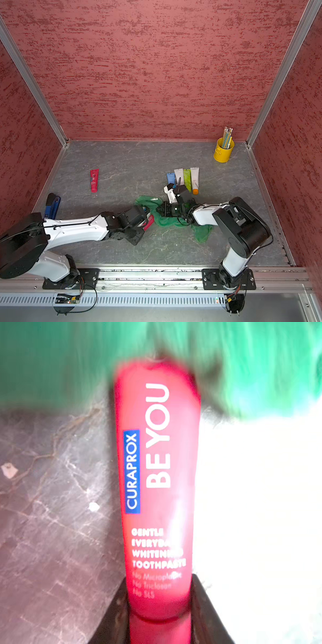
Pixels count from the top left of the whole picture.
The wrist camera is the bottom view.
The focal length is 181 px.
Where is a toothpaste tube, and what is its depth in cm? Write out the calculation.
Pixel: (157, 489)
Edge pixels: (121, 504), (194, 500)
Apparent size = √((194 - 121)² + (504 - 500)²) = 73 px
Physical size ≈ 3.1 cm
Distance from the camera = focal length · physical size / apparent size = 181 · 3.1 / 73 = 7.7 cm
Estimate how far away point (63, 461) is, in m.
0.090
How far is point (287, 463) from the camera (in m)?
0.098
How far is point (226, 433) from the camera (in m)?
0.094
